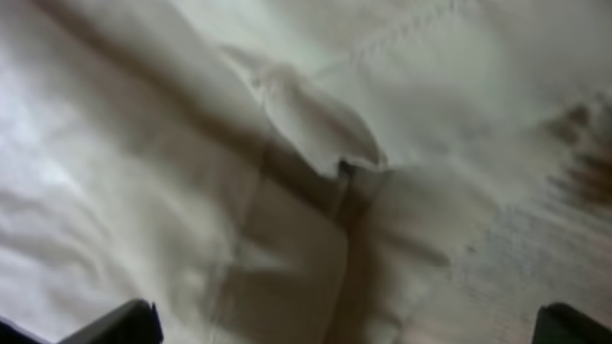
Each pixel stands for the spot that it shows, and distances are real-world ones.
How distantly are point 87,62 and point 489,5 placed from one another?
0.336ft

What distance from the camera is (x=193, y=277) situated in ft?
0.39

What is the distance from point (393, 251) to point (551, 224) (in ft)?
0.15

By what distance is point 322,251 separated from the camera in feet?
0.42

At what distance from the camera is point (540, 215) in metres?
0.11

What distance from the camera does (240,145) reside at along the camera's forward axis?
136 mm

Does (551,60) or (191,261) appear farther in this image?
(191,261)

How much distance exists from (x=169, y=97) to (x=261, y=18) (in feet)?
0.13

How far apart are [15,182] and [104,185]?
0.10 meters

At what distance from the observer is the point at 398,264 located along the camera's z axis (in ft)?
0.47

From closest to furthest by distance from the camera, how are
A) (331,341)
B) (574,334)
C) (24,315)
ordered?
(574,334), (331,341), (24,315)

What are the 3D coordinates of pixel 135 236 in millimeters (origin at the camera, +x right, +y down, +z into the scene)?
(-43, 16, 125)

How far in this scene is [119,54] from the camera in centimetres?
14.2

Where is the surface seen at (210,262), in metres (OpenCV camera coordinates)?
(-0.023, 0.022, 0.119)

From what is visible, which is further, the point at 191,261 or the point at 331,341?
the point at 331,341

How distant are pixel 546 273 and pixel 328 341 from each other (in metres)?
0.09

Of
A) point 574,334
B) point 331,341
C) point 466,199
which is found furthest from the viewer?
point 331,341

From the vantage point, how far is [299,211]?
0.426 ft

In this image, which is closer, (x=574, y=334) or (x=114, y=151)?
(x=574, y=334)

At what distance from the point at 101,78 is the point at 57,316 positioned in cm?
12.4

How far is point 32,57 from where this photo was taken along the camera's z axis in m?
0.13

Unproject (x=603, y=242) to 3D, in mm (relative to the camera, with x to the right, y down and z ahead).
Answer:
(69, 16, 105)

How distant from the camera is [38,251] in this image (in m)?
0.20
